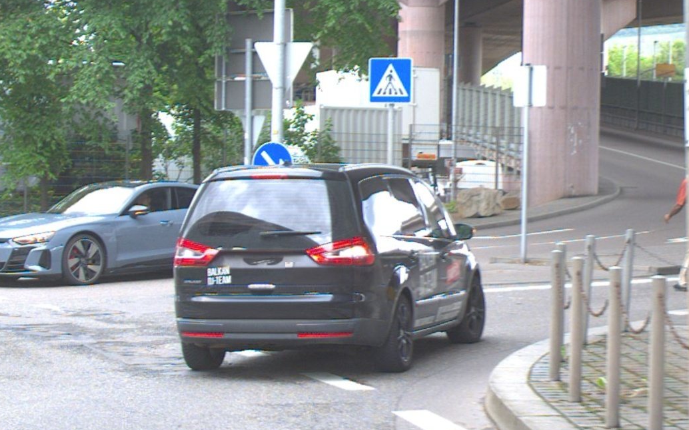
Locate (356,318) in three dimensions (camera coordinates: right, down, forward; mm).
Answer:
(96, 802, 17814)

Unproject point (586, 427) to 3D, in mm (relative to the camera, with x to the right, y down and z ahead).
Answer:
(1403, 1223, 13236)

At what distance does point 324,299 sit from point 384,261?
0.57m

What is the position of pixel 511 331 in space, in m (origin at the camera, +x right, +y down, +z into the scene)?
(1.71, 1.19, 23.37)

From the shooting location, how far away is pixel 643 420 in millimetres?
13602

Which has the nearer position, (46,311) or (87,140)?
(46,311)

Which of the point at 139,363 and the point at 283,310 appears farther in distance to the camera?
the point at 139,363

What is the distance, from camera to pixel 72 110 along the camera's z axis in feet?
156

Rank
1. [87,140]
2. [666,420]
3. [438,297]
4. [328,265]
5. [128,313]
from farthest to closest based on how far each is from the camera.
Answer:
[87,140] → [128,313] → [438,297] → [328,265] → [666,420]

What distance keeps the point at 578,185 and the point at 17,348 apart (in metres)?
37.9

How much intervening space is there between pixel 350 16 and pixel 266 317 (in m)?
27.5

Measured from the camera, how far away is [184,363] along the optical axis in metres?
19.8

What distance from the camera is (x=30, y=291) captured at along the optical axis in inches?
1195

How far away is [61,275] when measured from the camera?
101 ft

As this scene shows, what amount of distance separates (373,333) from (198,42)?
30.4 meters

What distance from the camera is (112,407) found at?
1631 centimetres

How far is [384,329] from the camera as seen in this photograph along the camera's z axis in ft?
58.8

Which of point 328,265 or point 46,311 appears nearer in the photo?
point 328,265

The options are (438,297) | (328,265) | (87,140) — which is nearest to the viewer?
(328,265)

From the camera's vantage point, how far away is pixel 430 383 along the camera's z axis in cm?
1804

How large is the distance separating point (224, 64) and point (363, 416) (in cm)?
3242

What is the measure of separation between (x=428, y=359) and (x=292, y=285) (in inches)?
61.8

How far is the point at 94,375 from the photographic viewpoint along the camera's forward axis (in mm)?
18685
